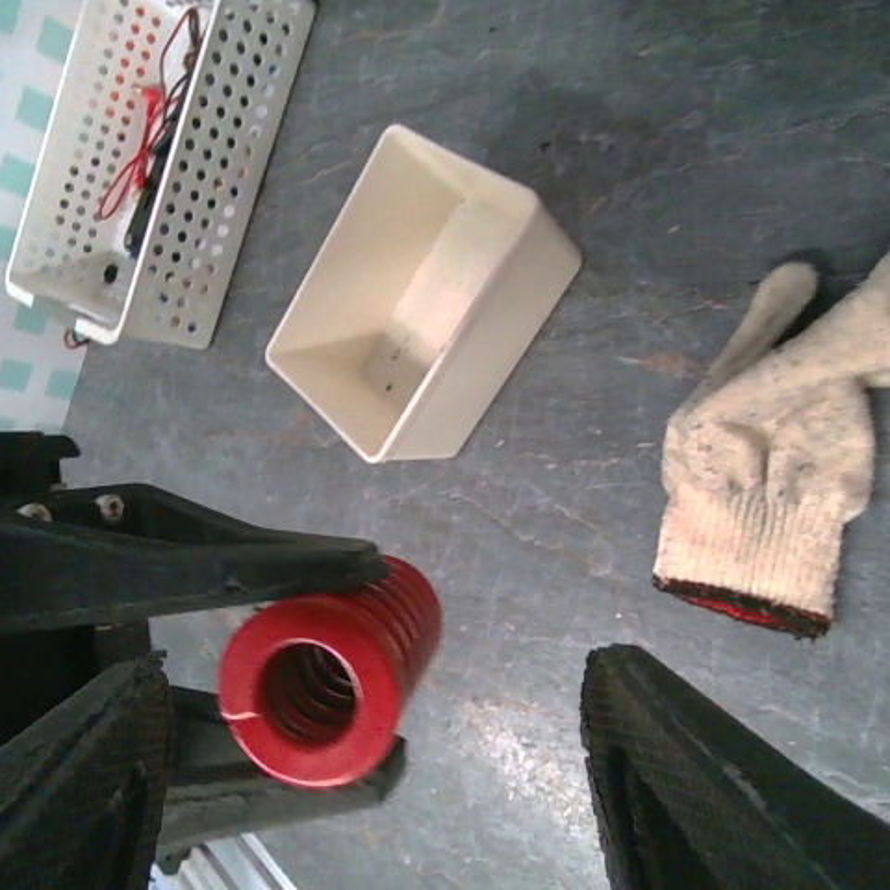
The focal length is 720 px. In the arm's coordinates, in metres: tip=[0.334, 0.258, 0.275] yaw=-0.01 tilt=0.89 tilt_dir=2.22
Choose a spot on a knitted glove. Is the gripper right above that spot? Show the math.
Knitted glove: at (766, 481)
Where the gripper would land: (749, 614)
Gap right in the picture ≈ 0.013 m
Gap up in the picture ≈ 0.053 m
Picture right, in the arm's axes = (cos(yaw), sin(yaw)) = (cos(-0.01), sin(-0.01)) = (1.000, -0.010)
Picture up, in the arm's axes = (-sin(yaw), cos(yaw)) = (0.010, 1.000)
Move = gap right × picture right + gap up × picture up = 0.013 × (1.000, -0.010) + 0.053 × (0.010, 1.000) = (0.014, 0.053) m
Target = tip + move = (0.334, 0.258) + (0.014, 0.053) = (0.348, 0.311) m
Distance to move = √(0.014² + 0.053²) = 0.055 m
Lined up (within 0.02 m)? 0.055 ≥ 0.02, so no
